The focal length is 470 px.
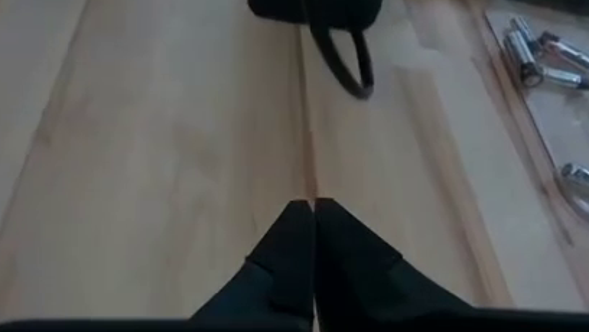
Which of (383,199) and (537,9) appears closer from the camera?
(383,199)

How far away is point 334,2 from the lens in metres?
0.202

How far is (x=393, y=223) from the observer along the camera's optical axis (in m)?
0.241

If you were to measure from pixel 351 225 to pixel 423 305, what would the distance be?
0.029 metres

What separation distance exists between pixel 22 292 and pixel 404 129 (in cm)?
21.5

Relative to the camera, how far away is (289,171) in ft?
0.789

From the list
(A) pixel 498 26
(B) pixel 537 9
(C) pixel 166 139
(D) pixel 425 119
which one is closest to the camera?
(C) pixel 166 139

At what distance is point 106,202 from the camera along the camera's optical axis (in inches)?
7.84

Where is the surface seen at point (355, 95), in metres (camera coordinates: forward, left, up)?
(0.287, -0.037, 0.043)

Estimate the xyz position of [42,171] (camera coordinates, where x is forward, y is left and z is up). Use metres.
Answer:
(0.198, 0.111, -0.002)

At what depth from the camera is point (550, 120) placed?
0.334 metres

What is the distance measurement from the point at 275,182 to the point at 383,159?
0.222ft

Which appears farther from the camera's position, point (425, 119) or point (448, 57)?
point (448, 57)

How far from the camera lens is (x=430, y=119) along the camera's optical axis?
0.298 m

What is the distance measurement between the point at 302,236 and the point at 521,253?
8.19 inches

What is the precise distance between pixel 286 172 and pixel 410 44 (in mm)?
164

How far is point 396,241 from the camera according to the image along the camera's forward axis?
0.771 ft

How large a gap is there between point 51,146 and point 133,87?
0.180 ft

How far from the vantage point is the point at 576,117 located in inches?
13.63

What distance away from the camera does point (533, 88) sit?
13.75 inches

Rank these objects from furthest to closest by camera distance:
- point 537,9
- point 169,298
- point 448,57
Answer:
point 537,9, point 448,57, point 169,298

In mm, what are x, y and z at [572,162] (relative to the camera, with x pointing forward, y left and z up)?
(312, -176, 3)
